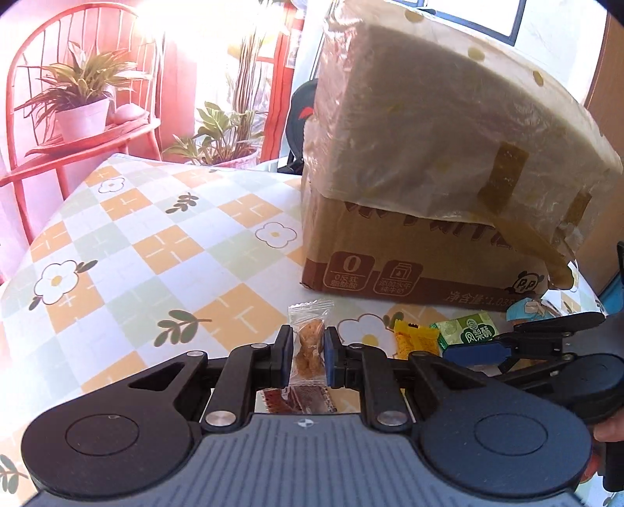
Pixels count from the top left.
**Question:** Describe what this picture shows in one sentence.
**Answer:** A dark gripper reaches toward small snack packets on a table with a checked, flowery cover, with a big cardboard box behind them and a red chair in the background.

**Question:** Identify whichever of the spot at x=142, y=367 and the spot at x=392, y=355 lies farther from the camera.
**Answer:** The spot at x=392, y=355.

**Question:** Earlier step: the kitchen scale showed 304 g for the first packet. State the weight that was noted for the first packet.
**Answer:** The first packet weighed 304 g.

**Question:** Tell me the distance from the viewpoint to the spot at x=361, y=99. Roughly is fine.
**Answer:** 14 cm.

**Question:** Under 10 cm from the camera, the table located at x=129, y=250? Yes or no?
**Answer:** No.

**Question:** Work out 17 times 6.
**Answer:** 102

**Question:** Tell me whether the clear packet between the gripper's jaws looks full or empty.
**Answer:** Full

**Question:** Judging by depth only, is the spot at x=259, y=250 nearer to the viewer than the spot at x=458, y=352? Yes or no?
**Answer:** No.

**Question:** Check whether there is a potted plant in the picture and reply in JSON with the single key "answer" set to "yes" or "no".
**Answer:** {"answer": "yes"}

